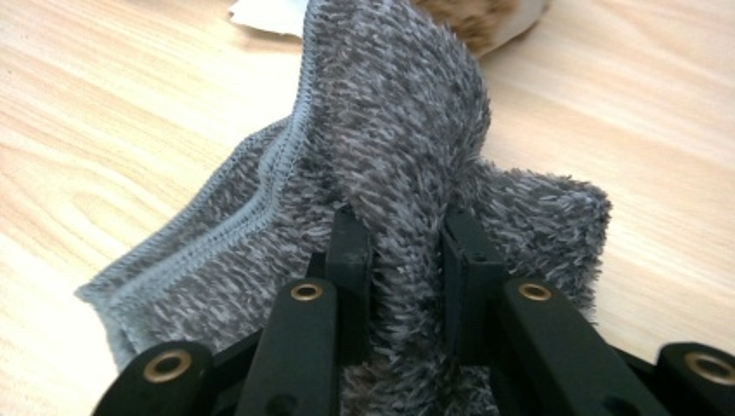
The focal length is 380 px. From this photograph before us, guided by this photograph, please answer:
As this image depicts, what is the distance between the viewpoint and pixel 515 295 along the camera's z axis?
0.067 metres

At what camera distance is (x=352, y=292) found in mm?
73

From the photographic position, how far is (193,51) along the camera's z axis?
17.1 centimetres

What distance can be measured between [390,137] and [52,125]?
15.5 cm

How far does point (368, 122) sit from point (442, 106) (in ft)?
0.058

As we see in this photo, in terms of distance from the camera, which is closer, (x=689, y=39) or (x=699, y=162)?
(x=699, y=162)

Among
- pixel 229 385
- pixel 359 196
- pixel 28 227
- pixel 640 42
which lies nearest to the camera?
pixel 229 385

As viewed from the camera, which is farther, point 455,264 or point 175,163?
point 175,163

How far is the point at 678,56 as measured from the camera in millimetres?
167

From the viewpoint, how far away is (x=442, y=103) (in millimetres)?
87

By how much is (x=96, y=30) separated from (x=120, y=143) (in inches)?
2.72

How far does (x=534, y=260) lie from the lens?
97 mm

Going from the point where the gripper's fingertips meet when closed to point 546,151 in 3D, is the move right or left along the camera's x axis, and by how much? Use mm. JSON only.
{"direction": "right", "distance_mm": 63}

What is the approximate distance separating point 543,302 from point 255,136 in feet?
0.355

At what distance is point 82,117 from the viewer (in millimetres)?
158

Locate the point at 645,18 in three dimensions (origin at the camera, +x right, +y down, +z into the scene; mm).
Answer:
(131, -89, 176)

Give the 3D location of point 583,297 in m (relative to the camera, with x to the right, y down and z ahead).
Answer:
(0.058, 0.024, 0.100)

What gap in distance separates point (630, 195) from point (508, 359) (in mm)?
112

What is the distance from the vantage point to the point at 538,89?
161mm

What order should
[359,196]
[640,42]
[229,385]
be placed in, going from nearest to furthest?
[229,385]
[359,196]
[640,42]

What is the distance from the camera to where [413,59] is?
86mm

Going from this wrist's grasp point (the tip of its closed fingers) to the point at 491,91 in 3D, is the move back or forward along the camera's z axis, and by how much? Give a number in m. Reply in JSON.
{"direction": "forward", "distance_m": 0.049}

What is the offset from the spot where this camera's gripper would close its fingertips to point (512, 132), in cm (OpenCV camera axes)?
(5.0, -3.7, 4.0)

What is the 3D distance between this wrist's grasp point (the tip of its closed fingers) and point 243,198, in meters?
0.052

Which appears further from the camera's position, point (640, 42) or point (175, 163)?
point (640, 42)

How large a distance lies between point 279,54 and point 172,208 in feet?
0.274

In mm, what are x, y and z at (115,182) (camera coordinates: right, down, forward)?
(-97, -10, 145)
